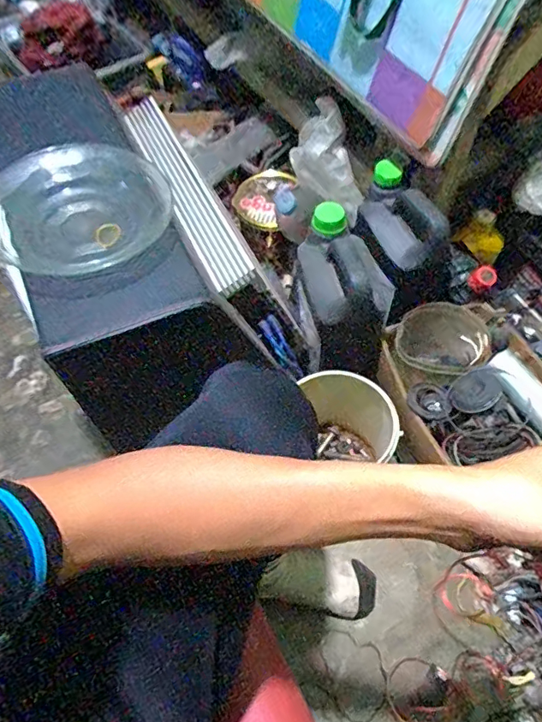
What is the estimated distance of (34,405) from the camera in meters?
0.966

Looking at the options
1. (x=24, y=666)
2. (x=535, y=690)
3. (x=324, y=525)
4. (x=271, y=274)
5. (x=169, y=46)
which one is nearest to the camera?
(x=324, y=525)

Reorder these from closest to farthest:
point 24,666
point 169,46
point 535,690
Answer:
point 24,666, point 535,690, point 169,46

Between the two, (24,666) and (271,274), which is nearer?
(24,666)

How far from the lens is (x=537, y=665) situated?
634 mm

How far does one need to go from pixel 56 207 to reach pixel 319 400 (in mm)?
434

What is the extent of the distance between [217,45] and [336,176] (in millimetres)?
449

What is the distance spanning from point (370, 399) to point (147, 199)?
16.14 inches

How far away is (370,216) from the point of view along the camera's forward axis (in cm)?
81.4

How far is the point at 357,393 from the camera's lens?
0.746m

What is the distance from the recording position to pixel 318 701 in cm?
64.3

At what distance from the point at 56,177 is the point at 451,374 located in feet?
1.928

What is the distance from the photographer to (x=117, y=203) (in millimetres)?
645

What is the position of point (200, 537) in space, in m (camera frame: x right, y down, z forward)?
(-0.044, 0.115, 0.304)

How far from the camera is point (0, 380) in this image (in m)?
0.995

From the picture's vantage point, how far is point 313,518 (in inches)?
11.27

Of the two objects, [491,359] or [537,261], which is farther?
[537,261]

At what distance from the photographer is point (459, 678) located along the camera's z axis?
0.631 metres

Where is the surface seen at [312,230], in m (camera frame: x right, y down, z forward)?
(0.066, -0.191, 0.757)

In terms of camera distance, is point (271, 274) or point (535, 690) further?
point (271, 274)

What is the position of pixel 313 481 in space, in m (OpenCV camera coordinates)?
(0.027, 0.074, 0.288)

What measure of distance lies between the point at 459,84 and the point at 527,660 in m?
0.800

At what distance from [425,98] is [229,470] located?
2.002 ft
